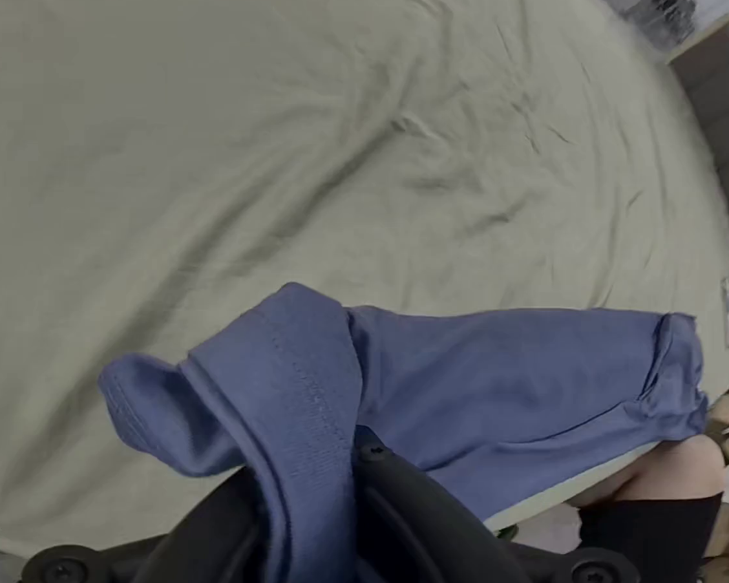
(1) Pixel [598, 145] and pixel [198, 335]: distance? Use inches. Number only.
Solution: 20.6
(2) the depth at pixel [194, 46]? Use inches. Number only.
Solution: 8.4
(3) what depth is pixel [598, 145] at
Use inches. Number only.
Solution: 16.3
(4) Not the pixel distance, the real one: how far is pixel [113, 290] from pixel [635, 289]? Use inches. Number only.
Solution: 20.9
